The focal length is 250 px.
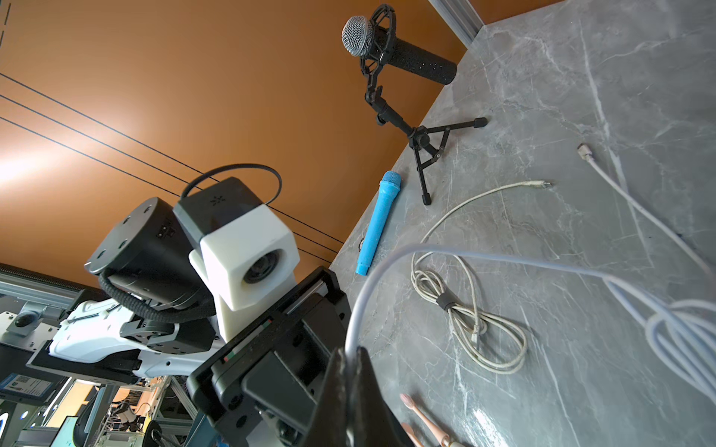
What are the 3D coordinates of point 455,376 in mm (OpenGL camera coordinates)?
(137, -191, -325)

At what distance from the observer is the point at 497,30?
1.777ft

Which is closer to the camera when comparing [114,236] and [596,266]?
[114,236]

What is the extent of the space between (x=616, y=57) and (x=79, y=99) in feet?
2.890

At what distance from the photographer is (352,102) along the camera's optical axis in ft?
2.065

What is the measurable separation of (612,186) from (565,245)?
0.074 metres

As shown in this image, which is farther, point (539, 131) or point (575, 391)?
point (539, 131)

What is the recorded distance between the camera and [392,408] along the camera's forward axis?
381 millimetres

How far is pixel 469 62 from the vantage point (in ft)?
1.890

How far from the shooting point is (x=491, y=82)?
1.619 feet

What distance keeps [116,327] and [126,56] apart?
19.06 inches

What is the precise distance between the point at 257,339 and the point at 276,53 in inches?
22.81

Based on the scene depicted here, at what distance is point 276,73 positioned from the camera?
561 mm

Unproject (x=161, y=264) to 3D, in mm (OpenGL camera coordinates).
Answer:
(-133, -30, -177)

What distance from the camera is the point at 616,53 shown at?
1.067ft

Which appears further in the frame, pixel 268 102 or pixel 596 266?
pixel 268 102

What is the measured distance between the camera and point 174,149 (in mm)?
557

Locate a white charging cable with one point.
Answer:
[503,259]
